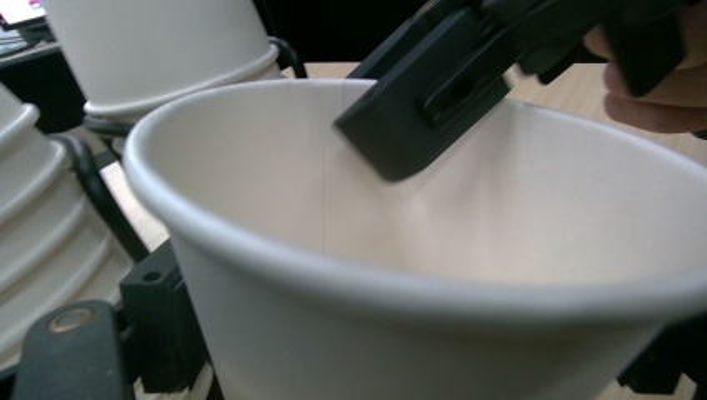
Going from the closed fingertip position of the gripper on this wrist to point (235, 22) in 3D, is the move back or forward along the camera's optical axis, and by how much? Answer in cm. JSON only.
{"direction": "forward", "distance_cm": 3.1}

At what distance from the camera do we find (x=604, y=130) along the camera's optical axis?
0.079 m

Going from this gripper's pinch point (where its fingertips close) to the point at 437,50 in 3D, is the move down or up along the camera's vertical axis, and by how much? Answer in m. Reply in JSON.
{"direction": "up", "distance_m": 0.043}

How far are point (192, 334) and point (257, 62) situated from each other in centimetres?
12.2

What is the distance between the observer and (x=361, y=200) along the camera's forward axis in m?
0.103

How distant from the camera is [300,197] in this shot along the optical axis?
0.324ft

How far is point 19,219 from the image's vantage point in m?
0.103

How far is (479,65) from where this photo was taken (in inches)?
3.33

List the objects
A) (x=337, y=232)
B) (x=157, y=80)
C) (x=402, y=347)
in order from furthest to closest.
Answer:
(x=157, y=80) > (x=337, y=232) > (x=402, y=347)

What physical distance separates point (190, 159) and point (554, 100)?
1.230ft

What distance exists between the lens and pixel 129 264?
0.440 feet

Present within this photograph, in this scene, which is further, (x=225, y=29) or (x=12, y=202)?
(x=225, y=29)

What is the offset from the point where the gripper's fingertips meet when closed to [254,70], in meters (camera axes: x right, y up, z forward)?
(-0.052, 0.062, 0.040)

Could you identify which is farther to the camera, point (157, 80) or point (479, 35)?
point (157, 80)

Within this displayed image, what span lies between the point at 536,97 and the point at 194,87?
0.341m

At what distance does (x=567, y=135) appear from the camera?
0.273 ft

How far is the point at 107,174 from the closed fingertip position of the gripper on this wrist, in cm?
45.5

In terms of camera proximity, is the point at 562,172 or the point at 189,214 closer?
the point at 189,214

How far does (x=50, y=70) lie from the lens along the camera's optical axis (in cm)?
74.4

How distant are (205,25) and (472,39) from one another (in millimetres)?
101

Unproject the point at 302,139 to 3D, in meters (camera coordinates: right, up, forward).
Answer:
(-0.013, 0.016, 0.094)

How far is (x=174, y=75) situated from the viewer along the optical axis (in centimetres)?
13.5

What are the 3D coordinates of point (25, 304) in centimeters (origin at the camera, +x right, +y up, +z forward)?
(-9.6, -3.0, 10.5)

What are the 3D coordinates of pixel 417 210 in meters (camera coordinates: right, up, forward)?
(0.018, -0.003, 0.102)

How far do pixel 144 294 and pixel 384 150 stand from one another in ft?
0.200

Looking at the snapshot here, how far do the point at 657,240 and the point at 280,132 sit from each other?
80 mm

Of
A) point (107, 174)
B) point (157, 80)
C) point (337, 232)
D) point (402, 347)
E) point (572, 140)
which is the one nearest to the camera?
point (402, 347)
